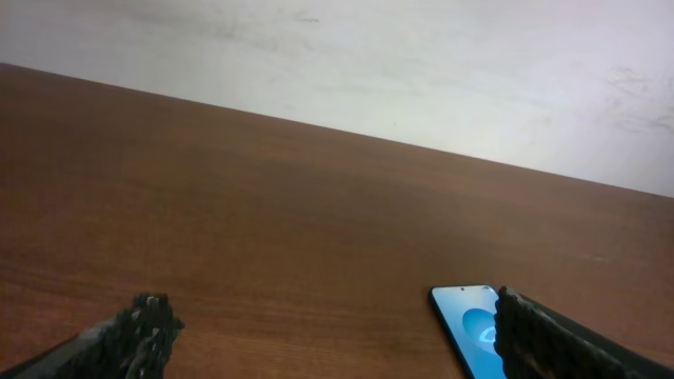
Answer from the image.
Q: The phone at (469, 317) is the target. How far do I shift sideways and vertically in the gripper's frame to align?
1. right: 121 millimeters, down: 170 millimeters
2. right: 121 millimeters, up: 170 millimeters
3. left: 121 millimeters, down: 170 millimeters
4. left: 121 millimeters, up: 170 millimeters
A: 1
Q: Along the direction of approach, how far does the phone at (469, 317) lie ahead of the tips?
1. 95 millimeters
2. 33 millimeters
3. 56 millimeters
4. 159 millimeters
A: 4
